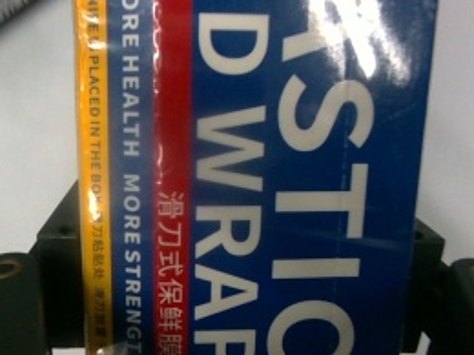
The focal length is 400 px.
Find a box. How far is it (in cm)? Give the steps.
Pixel: (254, 62)
Endpoints: (81, 180), (416, 180)
Apparent span = 416 - 81 = 335 px
Physical span ~ 4.8 cm
Depth = focal length * physical span / apparent span = 400 * 4.8 / 335 = 5.7 cm
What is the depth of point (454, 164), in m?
0.197
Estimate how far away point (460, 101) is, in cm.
20.2
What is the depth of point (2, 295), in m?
0.055
